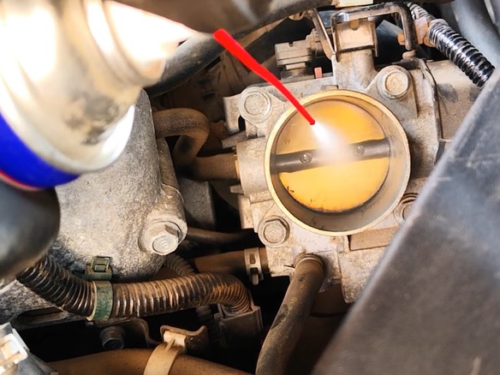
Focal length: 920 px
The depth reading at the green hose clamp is 43.2 centimetres.
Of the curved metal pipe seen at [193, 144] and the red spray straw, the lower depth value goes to the red spray straw.
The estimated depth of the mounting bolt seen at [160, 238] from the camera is 44.4 centimetres.
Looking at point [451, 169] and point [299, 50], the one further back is point [299, 50].
